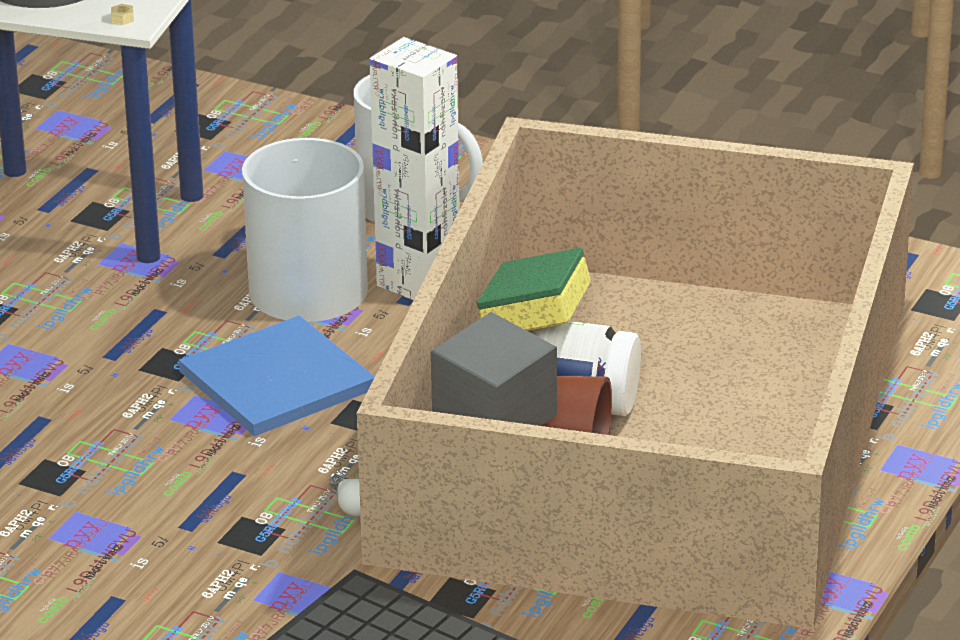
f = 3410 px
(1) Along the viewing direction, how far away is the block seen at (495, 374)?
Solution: The block seen at (495, 374) sits about 7.3 feet away.
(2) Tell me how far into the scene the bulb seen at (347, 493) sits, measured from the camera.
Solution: 7.5 feet from the camera.
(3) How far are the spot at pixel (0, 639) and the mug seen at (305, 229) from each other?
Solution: Close to 1.4 feet.
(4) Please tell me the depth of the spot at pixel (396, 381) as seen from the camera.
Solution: 7.3 feet or so.
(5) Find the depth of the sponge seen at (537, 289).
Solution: Close to 7.6 feet.
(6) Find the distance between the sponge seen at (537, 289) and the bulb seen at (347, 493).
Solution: Around 0.6 feet.
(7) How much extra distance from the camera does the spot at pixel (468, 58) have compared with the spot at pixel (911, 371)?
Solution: My estimate is 7.0 feet.
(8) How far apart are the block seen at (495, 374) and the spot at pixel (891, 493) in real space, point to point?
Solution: Approximately 1.0 feet.
